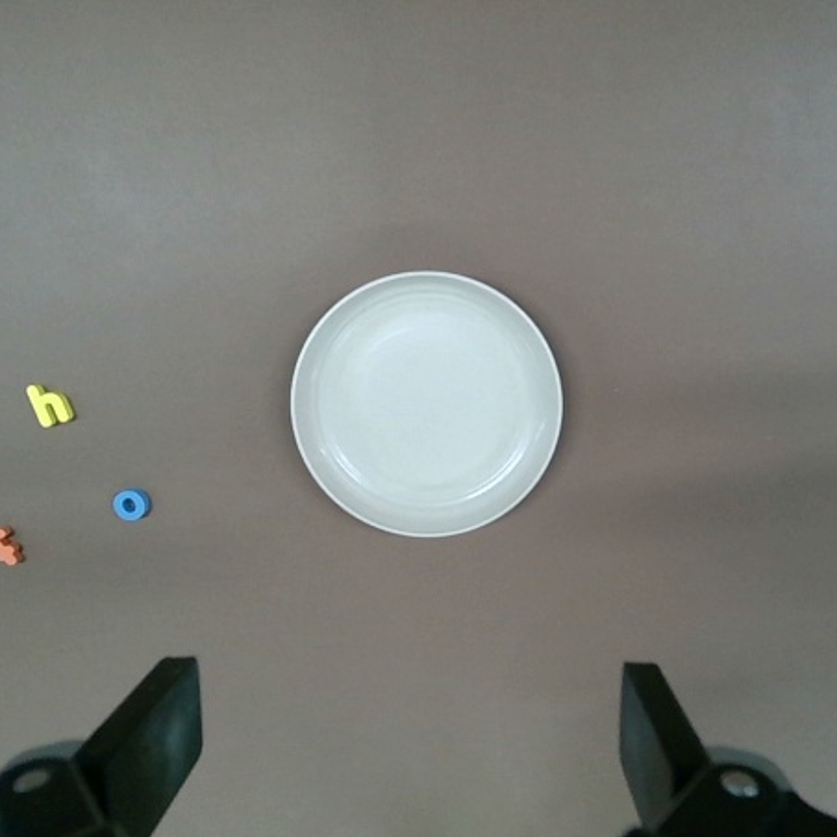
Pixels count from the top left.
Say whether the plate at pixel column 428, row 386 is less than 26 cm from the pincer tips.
nope
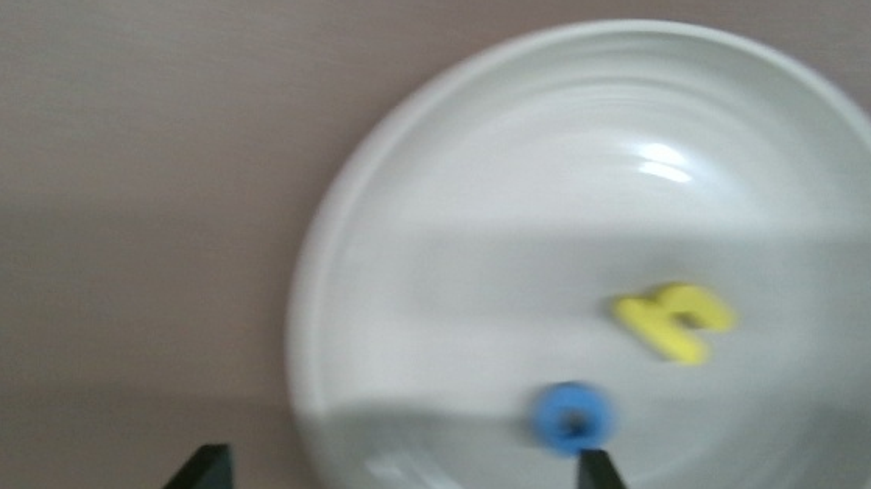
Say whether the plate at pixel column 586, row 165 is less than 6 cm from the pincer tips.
nope
